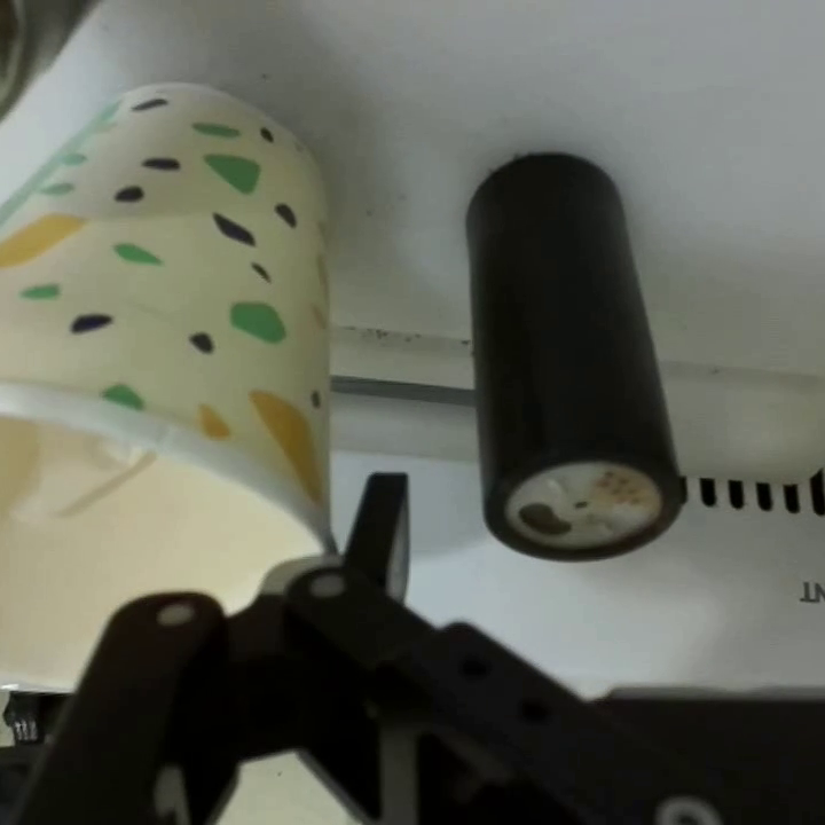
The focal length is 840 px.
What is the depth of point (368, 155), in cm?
20.6
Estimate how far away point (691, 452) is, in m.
0.29
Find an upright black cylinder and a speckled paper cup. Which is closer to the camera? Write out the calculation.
Upright black cylinder: at (571, 332), depth ≈ 16.7 cm
Speckled paper cup: at (181, 252), depth ≈ 14.5 cm
Comparison: 14.5 < 16.7
Answer: speckled paper cup
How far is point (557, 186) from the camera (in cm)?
19.9
